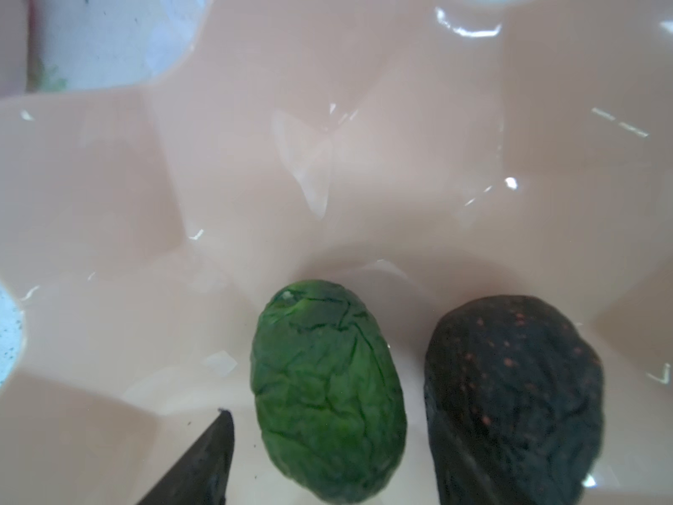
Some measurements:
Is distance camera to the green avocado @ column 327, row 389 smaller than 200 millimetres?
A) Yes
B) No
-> A) Yes
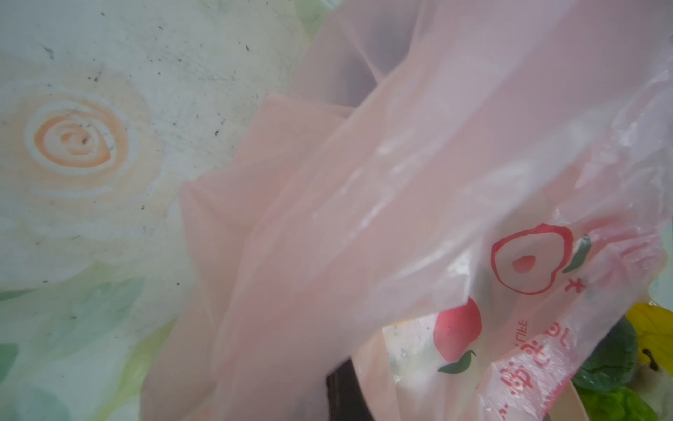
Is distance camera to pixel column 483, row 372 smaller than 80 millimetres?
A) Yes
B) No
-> B) No
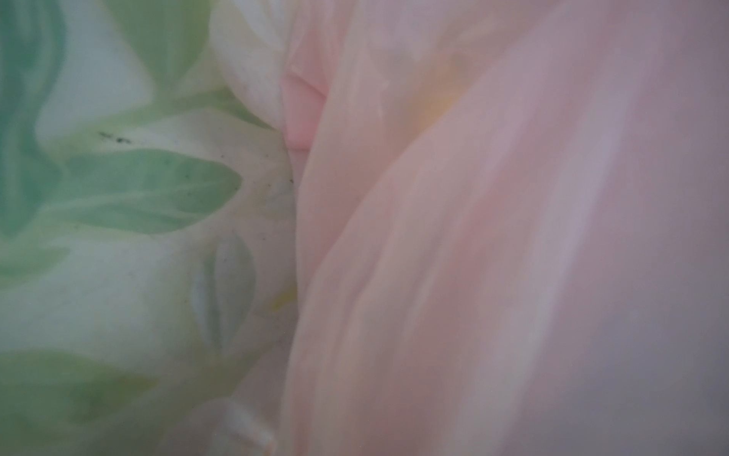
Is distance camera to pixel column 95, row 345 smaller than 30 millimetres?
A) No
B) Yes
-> A) No
